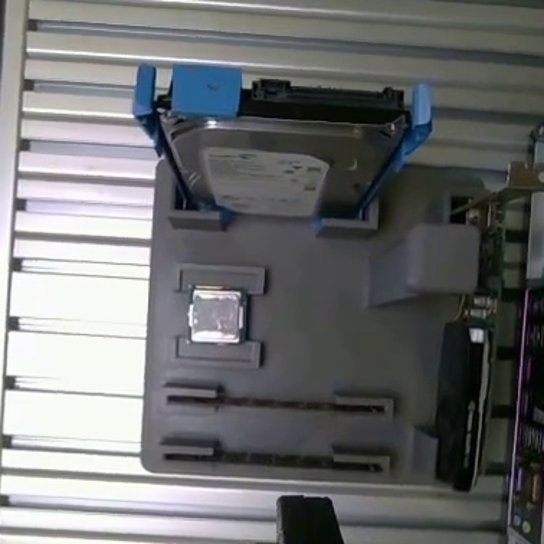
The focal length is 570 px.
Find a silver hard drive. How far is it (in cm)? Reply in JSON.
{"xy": [272, 166], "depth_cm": 26.7}
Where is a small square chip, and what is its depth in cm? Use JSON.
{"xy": [218, 315], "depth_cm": 35.8}
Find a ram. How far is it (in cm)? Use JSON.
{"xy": [279, 402], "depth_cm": 36.9}
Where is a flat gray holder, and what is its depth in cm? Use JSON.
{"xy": [380, 348], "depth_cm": 37.1}
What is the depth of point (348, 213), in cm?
34.5
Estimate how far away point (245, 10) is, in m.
0.376
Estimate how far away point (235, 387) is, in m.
0.369
